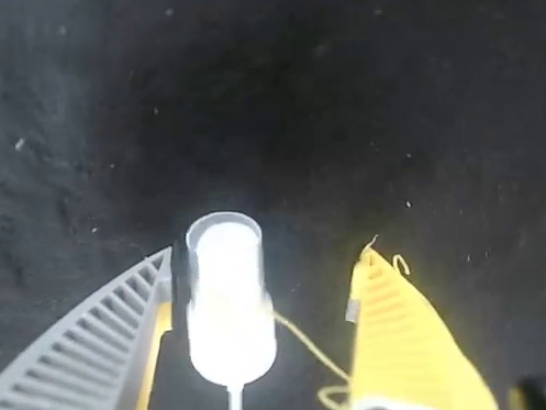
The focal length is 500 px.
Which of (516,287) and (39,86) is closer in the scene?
(39,86)

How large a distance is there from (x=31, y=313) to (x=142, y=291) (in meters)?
0.037

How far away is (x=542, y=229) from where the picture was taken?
0.478ft

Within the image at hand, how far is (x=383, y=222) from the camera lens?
13.0 cm

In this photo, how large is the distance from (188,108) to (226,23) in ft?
0.061

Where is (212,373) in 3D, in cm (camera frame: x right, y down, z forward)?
(-1.4, 3.9, 11.7)

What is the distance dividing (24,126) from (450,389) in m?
0.089

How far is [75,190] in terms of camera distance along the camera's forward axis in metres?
0.104

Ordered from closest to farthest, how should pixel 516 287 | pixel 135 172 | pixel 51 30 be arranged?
pixel 51 30
pixel 135 172
pixel 516 287

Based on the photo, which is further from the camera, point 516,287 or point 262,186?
point 516,287

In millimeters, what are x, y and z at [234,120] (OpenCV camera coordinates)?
(-8, -18, 103)

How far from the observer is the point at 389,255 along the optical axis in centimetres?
13.9

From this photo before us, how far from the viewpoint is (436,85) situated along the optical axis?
0.108 metres

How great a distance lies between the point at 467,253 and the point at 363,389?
7.3 cm

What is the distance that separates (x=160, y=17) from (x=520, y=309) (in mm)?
145

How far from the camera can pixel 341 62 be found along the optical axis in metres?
0.099

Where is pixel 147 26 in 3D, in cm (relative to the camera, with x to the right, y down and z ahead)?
(-2.3, -3.2, 8.8)

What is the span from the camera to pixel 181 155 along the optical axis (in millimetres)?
106

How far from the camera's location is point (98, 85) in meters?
0.092

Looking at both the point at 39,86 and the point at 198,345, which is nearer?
the point at 39,86

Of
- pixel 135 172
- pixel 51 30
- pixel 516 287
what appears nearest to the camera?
pixel 51 30

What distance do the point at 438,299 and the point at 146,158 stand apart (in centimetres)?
10.0

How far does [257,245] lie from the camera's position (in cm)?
12.0
